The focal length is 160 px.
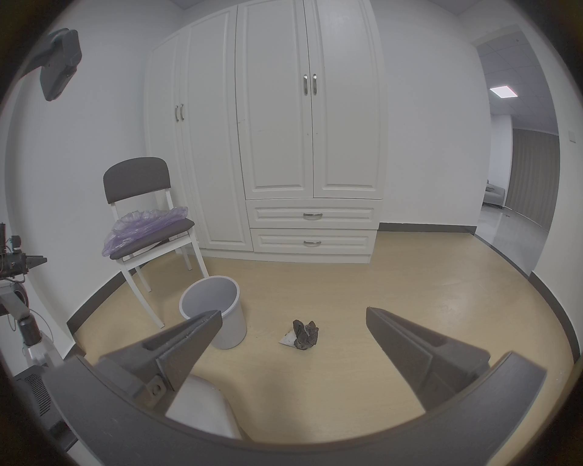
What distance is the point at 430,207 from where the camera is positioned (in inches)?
49.55

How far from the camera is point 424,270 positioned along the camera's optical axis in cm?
87.0

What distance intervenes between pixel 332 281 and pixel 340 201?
0.461m

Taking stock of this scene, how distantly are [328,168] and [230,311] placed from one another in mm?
777

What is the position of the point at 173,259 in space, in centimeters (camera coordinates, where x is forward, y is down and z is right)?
(114.1, 22.2, -100.8)

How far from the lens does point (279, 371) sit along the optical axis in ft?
1.484

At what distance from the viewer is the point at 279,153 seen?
0.775m

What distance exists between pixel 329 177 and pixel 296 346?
79.6 cm

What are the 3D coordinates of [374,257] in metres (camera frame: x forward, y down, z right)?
(1.066, 0.173, 0.606)

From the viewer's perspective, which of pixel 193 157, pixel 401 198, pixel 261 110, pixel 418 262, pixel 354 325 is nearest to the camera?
pixel 354 325

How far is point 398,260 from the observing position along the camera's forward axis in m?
1.012

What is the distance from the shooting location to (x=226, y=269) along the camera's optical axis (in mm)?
1026

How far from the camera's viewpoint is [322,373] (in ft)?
1.429

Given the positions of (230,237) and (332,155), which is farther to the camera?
(230,237)

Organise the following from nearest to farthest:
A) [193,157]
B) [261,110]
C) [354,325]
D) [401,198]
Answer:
[354,325] → [261,110] → [193,157] → [401,198]

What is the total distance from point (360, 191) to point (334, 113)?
0.424m

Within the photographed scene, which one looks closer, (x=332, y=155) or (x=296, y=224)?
(x=332, y=155)

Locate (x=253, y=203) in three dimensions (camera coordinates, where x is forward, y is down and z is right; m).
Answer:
(0.913, -0.182, -0.221)

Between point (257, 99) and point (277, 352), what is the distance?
1.172 m

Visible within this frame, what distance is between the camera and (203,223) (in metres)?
1.027

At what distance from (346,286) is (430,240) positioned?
1114 mm

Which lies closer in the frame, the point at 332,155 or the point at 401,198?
the point at 332,155

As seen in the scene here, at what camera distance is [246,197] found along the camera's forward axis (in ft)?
2.968
